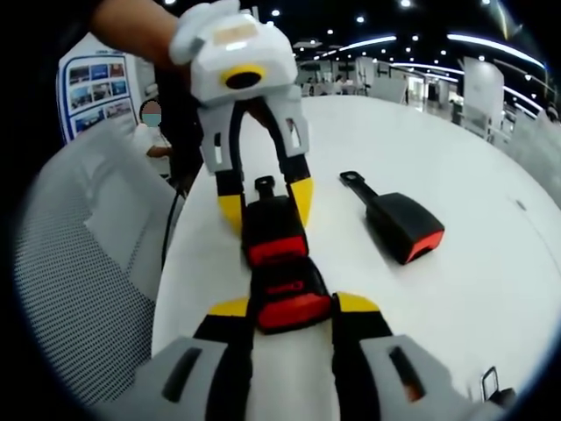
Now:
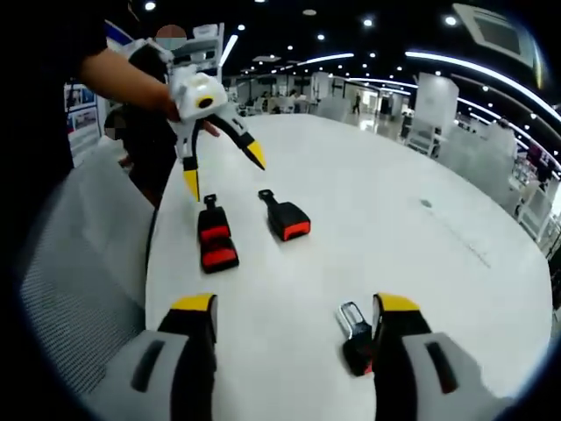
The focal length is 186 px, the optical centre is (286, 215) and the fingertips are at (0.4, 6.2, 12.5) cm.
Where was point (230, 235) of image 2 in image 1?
[308, 253]
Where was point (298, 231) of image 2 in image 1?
[427, 245]
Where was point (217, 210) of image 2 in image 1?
[280, 202]
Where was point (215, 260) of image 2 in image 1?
[284, 320]
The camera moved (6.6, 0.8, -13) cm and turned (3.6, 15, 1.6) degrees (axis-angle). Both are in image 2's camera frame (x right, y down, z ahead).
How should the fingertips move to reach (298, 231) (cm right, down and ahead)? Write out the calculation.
Match in image 1: (427, 245)
Lens distortion: too large to triangulate
Estimated depth ≈ 27.6 cm
Right of the camera = (x − centre x) × depth ÷ focal length = (298 − 286) × 27.6 ÷ 186 = 1.8 cm
Down from the camera = (y − centre y) × depth ÷ focal length = (231 − 215) × 27.6 ÷ 186 = 2.4 cm
Offset = (right, down, depth) − fingertips = (1.8, 2.4, 27.6) − (0.4, 6.2, 12.5) = (1.4, -3.8, 15.1) cm
Between the fingers? no
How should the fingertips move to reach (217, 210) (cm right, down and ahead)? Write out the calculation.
Match in image 1: (280, 202)
Lens distortion: too large to triangulate
Estimated depth ≈ 29.7 cm
Right of the camera ≈ -11.6 cm
Down from the camera ≈ -0.8 cm
Offset = (right, down, depth) − fingertips = (-11.6, -0.8, 29.7) − (0.4, 6.2, 12.5) = (-12.0, -7.0, 17.2) cm
Between the fingers? no
